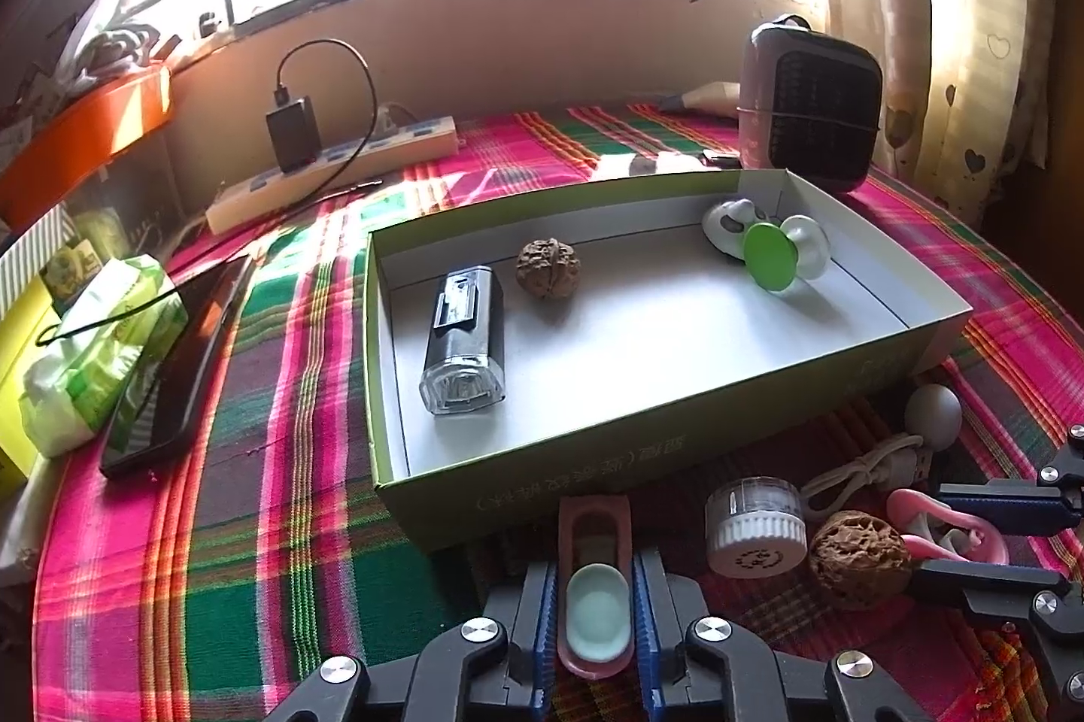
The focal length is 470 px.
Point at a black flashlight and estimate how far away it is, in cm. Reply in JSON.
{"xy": [463, 341], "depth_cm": 14.8}
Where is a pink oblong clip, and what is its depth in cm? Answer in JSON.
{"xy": [594, 506], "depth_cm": 12.0}
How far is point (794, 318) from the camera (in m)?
0.194
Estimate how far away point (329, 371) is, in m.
0.174
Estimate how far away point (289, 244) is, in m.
0.258
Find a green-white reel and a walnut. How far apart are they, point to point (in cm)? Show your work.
Green-white reel: at (775, 250), depth: about 19.0 cm
Walnut: at (547, 269), depth: about 18.1 cm
Gap in the image plane: about 10.3 cm
Depth gap = 19.0 - 18.1 = 0.9 cm
Total distance = sqrt(gap in the image plane^2 + depth gap^2) = sqrt(10.3^2 + 0.9^2) = 10.3 cm
